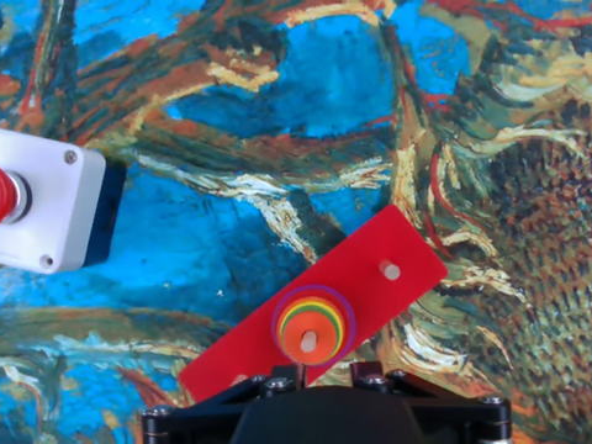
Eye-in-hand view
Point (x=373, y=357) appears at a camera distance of 35.7 centimeters.
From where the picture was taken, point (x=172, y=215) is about 36.5 centimeters away.
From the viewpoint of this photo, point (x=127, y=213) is 36.7 centimeters away.
